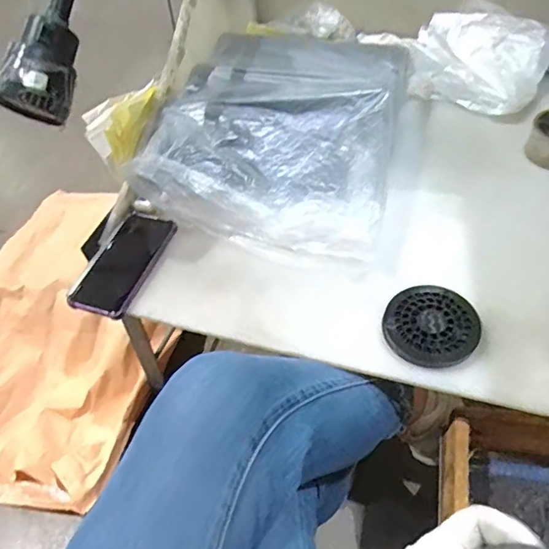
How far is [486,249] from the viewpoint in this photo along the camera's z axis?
0.594 metres

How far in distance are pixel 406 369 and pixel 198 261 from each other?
281 millimetres

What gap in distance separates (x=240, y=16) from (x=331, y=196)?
0.458 metres

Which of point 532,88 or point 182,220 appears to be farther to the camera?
point 532,88

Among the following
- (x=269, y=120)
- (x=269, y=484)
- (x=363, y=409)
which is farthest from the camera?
(x=269, y=120)

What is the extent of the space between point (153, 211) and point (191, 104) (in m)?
0.153

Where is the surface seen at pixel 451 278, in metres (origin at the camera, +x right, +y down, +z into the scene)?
(0.205, 0.005, 0.566)

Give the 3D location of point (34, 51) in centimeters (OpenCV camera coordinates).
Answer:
(-23.1, -21.4, 46.7)

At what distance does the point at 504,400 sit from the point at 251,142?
0.424m

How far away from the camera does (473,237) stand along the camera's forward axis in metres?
0.605

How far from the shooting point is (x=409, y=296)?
0.539 meters

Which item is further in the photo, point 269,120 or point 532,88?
point 532,88

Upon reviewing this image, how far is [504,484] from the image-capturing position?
562mm

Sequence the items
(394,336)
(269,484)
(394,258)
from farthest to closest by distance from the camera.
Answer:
(394,258), (394,336), (269,484)

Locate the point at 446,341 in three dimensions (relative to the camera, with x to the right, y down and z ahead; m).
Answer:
(0.178, 0.069, 0.503)

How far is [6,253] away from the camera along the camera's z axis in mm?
1033

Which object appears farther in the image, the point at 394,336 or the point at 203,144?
the point at 203,144

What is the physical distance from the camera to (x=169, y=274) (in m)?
0.605

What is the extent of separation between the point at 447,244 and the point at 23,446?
790 mm

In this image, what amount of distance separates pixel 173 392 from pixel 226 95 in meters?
0.441

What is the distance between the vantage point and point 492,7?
77.7 centimetres

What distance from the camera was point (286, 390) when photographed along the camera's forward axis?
399 mm

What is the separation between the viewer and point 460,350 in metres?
0.498
